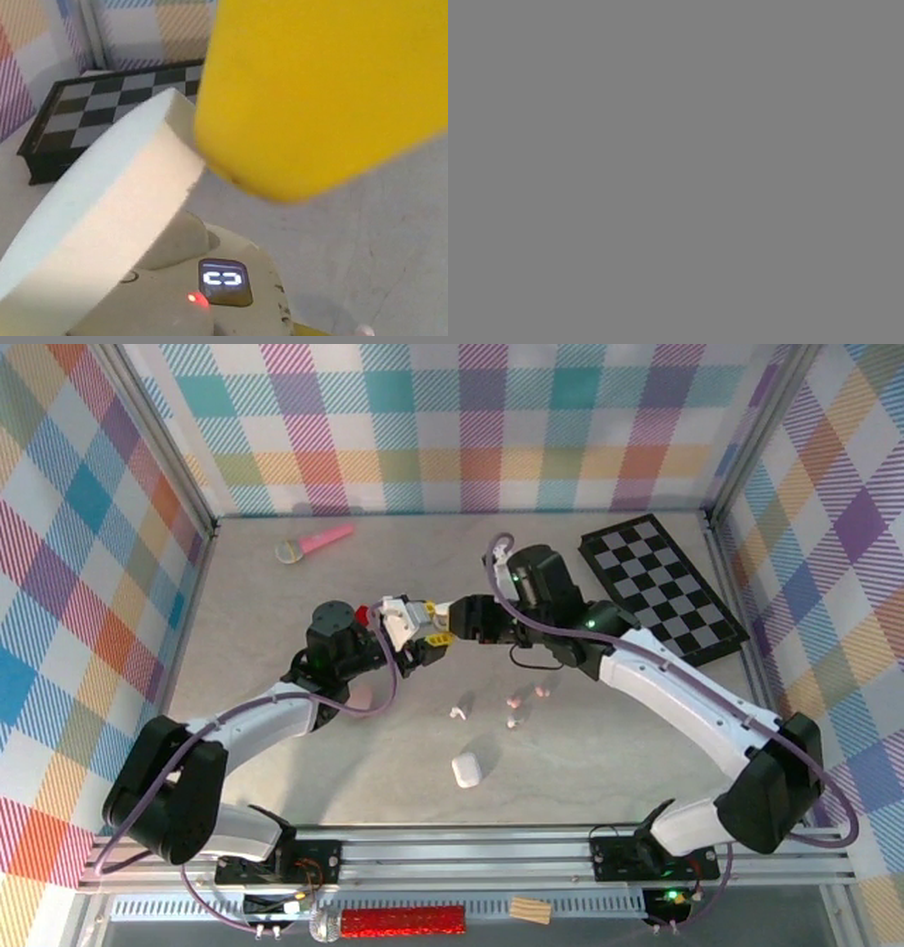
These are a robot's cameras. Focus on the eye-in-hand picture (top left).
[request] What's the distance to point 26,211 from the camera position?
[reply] About 19.6in.
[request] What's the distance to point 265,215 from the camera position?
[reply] About 17.8in.
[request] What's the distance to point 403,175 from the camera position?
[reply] About 18.8in.
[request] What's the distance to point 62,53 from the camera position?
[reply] About 30.6in.
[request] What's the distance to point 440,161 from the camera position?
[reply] About 19.3in.
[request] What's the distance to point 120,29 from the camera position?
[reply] About 32.1in.
